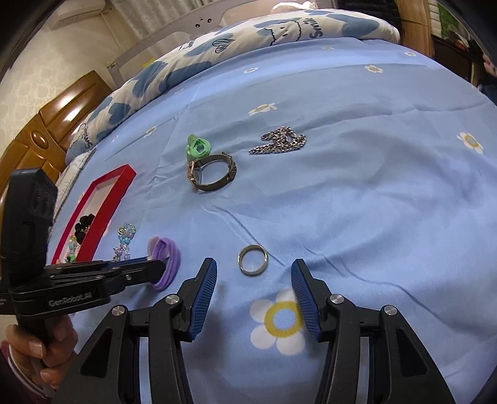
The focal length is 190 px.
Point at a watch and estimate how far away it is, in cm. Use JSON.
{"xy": [194, 166], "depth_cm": 22.7}
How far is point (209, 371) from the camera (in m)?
0.095
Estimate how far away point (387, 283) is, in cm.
8.6
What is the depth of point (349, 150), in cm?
17.1
